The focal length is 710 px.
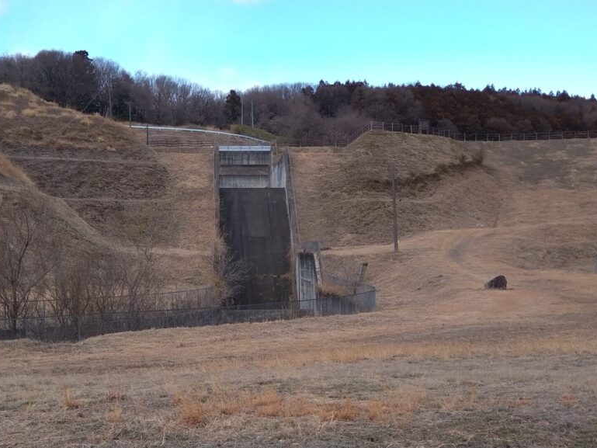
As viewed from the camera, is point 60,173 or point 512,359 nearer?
point 512,359

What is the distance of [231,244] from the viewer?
146 feet

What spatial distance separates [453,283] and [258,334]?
14.3 metres

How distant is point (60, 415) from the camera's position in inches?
322

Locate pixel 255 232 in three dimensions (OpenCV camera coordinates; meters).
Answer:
(-2.85, 0.56, 46.13)

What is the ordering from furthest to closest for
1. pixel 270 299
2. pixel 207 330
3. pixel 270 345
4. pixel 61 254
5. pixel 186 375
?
1. pixel 270 299
2. pixel 61 254
3. pixel 207 330
4. pixel 270 345
5. pixel 186 375

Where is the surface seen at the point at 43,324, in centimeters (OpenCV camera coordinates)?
(-826, 324, 2250)

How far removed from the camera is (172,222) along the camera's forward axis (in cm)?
4699

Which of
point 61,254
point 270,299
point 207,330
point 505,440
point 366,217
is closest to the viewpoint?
point 505,440

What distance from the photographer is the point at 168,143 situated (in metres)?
70.2

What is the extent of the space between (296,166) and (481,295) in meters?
30.0

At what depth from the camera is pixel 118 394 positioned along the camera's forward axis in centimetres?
970

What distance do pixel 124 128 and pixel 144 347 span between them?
158 ft

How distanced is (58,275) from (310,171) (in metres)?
34.0

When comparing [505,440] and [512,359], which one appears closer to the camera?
[505,440]

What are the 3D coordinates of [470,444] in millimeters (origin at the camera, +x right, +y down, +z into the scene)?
(1552, 1998, 6494)

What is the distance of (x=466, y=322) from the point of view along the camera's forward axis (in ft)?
73.9

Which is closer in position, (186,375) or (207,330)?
(186,375)

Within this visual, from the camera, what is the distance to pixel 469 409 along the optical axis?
7.84 m

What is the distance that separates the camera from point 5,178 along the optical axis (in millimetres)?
40246

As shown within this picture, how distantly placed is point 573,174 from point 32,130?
151 feet

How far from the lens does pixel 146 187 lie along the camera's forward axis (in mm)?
52319

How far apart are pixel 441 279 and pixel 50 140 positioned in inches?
1409
